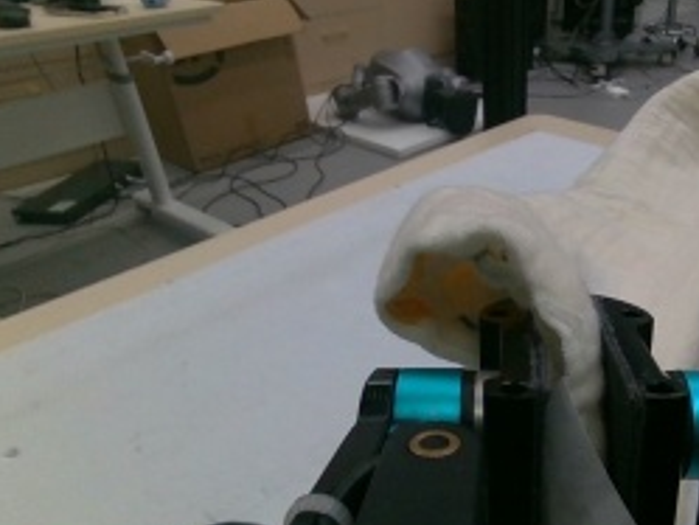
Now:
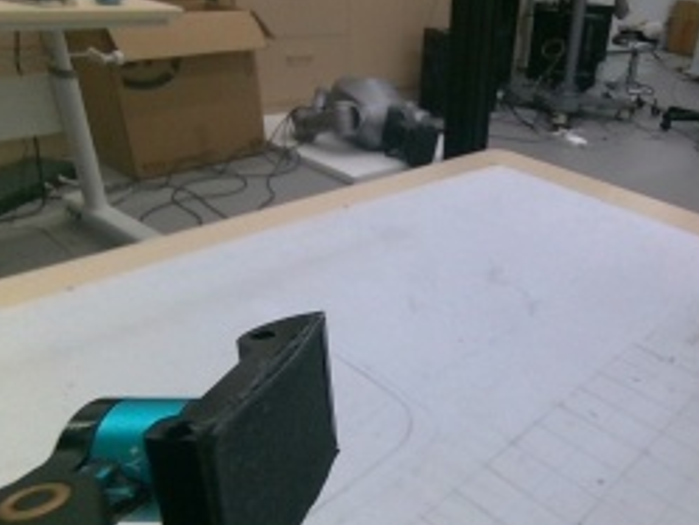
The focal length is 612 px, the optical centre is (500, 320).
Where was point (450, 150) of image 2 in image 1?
[490, 118]
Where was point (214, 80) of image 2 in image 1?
[257, 67]
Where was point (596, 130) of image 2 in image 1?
[638, 78]
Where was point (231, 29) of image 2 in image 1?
[269, 16]
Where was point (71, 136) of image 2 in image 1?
[134, 137]
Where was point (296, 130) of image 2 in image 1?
[338, 109]
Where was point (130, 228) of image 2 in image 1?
[197, 220]
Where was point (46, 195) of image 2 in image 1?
[117, 195]
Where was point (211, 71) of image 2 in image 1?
[254, 59]
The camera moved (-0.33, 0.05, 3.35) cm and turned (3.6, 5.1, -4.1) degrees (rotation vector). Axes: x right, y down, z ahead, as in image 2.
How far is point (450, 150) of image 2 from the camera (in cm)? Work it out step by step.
In image 1: (490, 118)
Lens distortion: small
With the camera's turn undone = (490, 118) rotated by (-3.6, -5.1, 4.1) degrees = (449, 157)
Shift in y = 157 − 150 = 7 px, too small to triangulate
Depth ≈ 152.4 cm
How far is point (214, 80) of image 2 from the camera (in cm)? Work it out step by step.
In image 1: (257, 67)
Lens distortion: small
With the camera's turn undone = (257, 67) rotated by (-3.6, -5.1, 4.1) degrees = (217, 83)
Shift in x = 217 − 214 = 3 px, too small to triangulate
Depth ≈ 219.9 cm
